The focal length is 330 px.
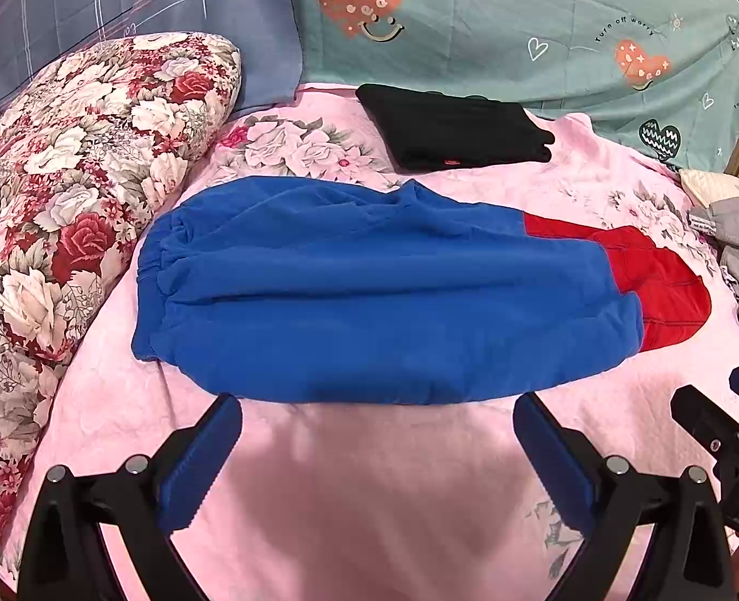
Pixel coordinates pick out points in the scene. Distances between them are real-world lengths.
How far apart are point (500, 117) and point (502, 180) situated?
13.4cm

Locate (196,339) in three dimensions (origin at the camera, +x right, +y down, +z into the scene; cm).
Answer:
(-12.4, 2.8, 21.5)

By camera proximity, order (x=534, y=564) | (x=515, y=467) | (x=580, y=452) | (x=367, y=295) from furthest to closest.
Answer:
(x=367, y=295), (x=515, y=467), (x=534, y=564), (x=580, y=452)

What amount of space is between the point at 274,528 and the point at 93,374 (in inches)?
7.99

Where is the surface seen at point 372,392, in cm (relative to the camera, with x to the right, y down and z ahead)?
(0.2, 5.9, 20.9)

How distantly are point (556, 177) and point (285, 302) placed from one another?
1.359 ft

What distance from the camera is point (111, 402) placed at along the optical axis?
0.198 metres

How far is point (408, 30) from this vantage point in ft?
1.461

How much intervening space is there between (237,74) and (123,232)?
333 mm

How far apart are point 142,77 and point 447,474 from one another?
562 millimetres

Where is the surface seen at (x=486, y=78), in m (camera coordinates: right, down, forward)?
(0.220, -0.421, 0.503)

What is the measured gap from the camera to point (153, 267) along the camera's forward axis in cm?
23.7

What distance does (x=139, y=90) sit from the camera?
29.4cm

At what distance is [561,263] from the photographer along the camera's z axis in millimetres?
267

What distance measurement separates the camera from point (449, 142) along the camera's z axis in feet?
1.255

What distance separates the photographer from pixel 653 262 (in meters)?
0.286

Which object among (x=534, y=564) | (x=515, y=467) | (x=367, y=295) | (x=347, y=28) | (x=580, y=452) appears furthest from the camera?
(x=347, y=28)

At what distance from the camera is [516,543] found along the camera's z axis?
14.4cm

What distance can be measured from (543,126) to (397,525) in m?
0.627

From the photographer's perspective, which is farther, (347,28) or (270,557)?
(347,28)

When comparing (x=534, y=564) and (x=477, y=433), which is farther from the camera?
(x=477, y=433)

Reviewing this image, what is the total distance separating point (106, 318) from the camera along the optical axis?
24.5 centimetres

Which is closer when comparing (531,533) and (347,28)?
(531,533)
